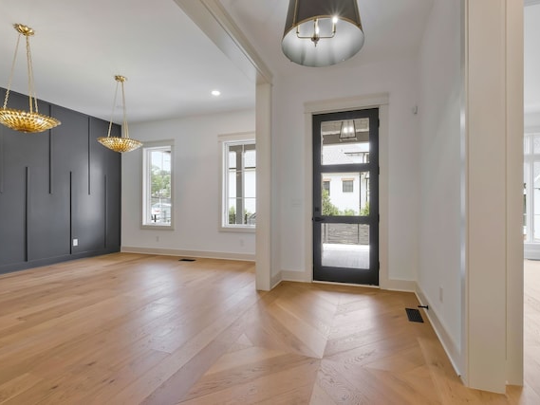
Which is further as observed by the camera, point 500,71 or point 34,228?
point 34,228

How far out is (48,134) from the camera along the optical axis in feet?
16.2

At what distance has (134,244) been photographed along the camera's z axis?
20.3 ft

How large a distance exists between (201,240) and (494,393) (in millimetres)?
4891

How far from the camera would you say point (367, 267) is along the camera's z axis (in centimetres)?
352

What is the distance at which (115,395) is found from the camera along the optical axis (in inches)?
61.6

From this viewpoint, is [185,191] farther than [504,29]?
Yes

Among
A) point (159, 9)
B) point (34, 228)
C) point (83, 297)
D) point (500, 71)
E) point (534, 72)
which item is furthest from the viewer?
point (34, 228)

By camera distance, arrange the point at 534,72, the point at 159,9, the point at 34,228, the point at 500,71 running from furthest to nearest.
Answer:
the point at 34,228, the point at 534,72, the point at 159,9, the point at 500,71

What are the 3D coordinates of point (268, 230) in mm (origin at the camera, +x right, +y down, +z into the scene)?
(-19, 355, 3404)

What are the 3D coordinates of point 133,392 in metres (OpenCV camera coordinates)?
(-0.78, 1.09, 1.58)

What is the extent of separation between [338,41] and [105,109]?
499 cm

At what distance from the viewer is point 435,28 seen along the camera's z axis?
2343mm

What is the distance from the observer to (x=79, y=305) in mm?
2957

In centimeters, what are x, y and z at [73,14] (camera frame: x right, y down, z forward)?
(-188, -180, 267)

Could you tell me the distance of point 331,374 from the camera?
1.70m

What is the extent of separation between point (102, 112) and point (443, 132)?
19.3ft

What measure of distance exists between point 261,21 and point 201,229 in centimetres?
397

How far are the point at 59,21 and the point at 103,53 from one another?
23.0 inches

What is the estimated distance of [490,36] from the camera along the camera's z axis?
4.92 feet

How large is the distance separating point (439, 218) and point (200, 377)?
2.15m

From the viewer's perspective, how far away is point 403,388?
1.56m

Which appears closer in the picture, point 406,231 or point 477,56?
point 477,56
